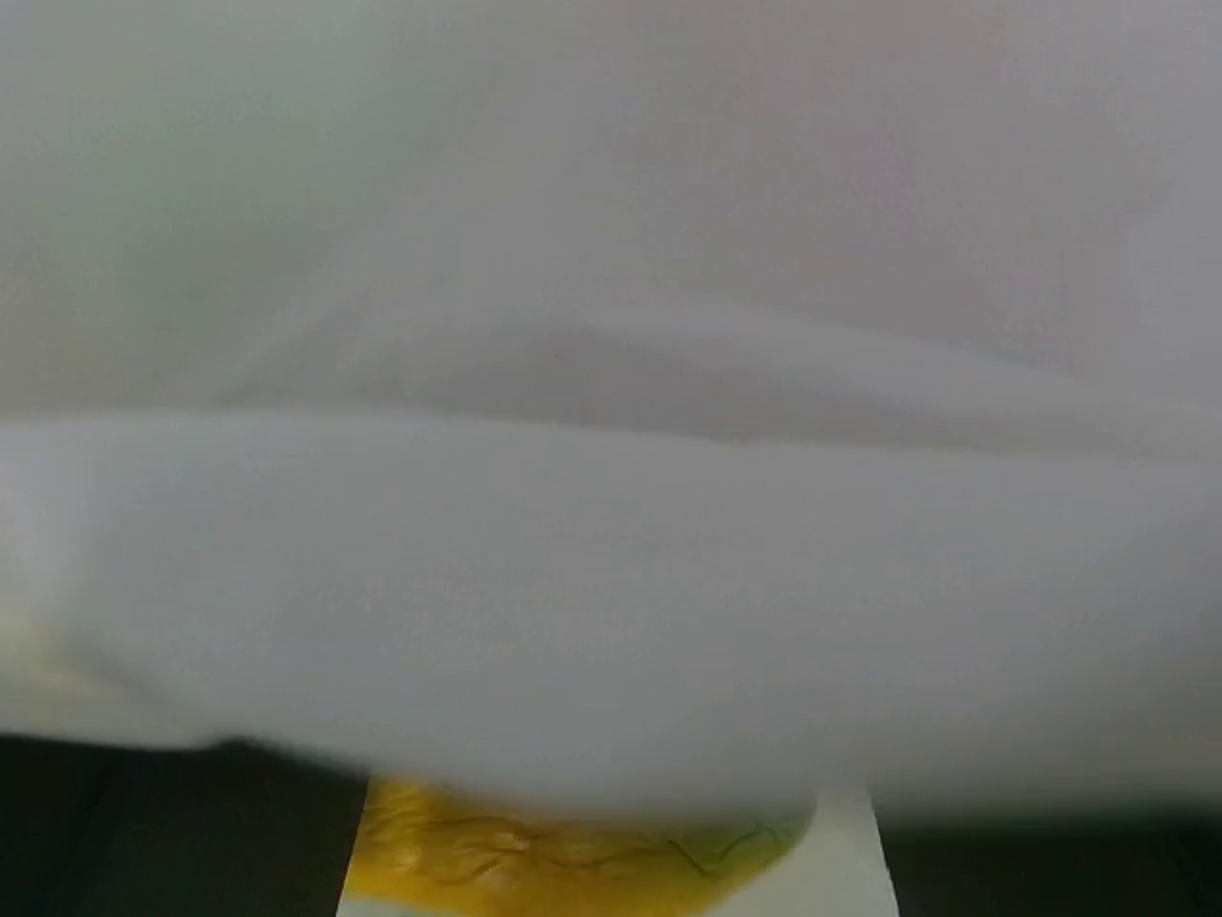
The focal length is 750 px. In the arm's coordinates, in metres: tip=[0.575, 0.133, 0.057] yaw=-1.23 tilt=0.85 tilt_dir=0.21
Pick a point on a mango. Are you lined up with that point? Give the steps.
Mango: pixel (573, 851)
Where the gripper would land if lowered straight down: (588, 516)
Offset right in the image ≈ -0.006 m
Offset up in the image ≈ -0.068 m
Image right, in the arm's axes = (cos(yaw), sin(yaw)) = (cos(-1.23), sin(-1.23)) = (0.334, -0.942)
Image up, in the arm's axes = (-sin(yaw), cos(yaw)) = (0.942, 0.334)
Move = offset right · image right + offset up · image up = -0.006 · (0.334, -0.942) + (-0.068) · (0.942, 0.334) = (-0.066, -0.017) m
New position = tip + move = (0.575, 0.133) + (-0.066, -0.017) = (0.509, 0.116) m
Length of the move = √((-0.066)² + (-0.017)²) = 0.068 m
Lined up (within 0.02 m)? 0.068 ≥ 0.02, so no
